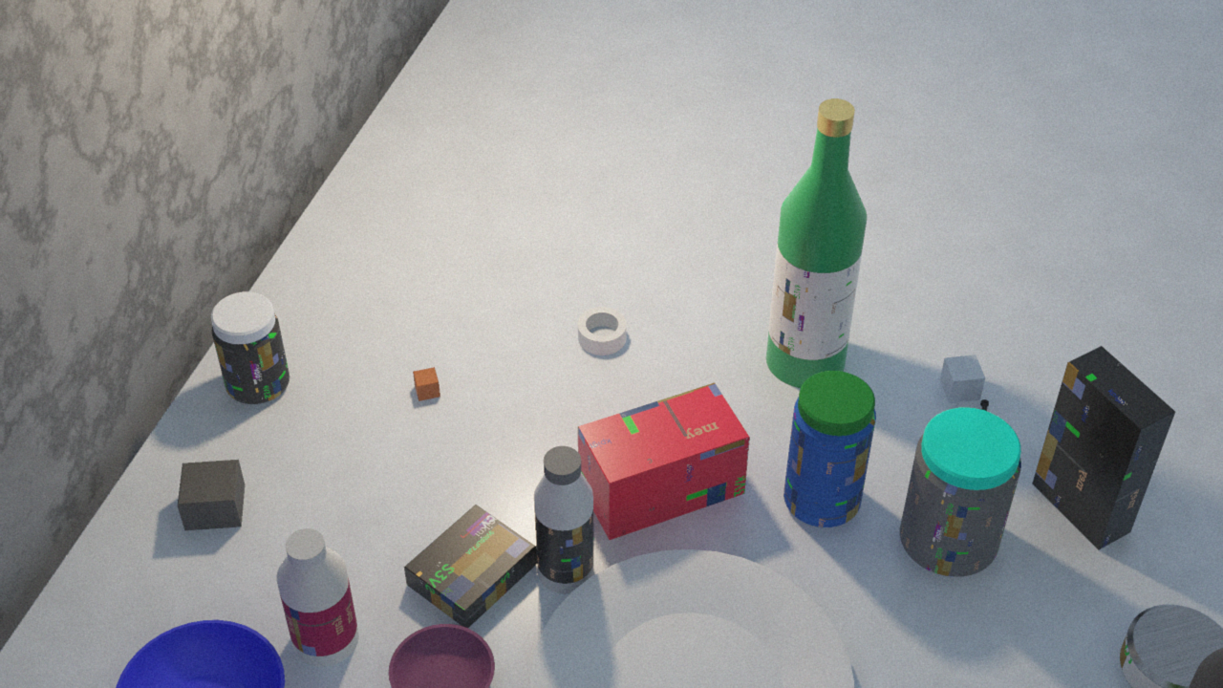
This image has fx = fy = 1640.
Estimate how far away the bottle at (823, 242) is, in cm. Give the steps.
Actual size ~ 7.3 cm
Endpoints: (778, 238), (862, 247)
Apparent size = sqrt((862 - 778)**2 + (247 - 238)**2) = 84 px
Depth = focal length * actual size / apparent size = 1640 * 7.3 / 84 = 142.5 cm
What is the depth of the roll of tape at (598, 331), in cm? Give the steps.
Actual size ~ 4.6 cm
Endpoints: (578, 331), (626, 331)
Apparent size = 626 - 578 = 48 px
Depth = focal length * actual size / apparent size = 1640 * 4.6 / 48 = 157.2 cm
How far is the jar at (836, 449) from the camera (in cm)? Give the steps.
Actual size ~ 6.7 cm
Endpoints: (789, 442), (869, 455)
Apparent size = sqrt((869 - 789)**2 + (455 - 442)**2) = 81 px
Depth = focal length * actual size / apparent size = 1640 * 6.7 / 81 = 135.7 cm
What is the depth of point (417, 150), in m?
1.793
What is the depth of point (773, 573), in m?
1.376
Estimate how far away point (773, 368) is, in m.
1.555
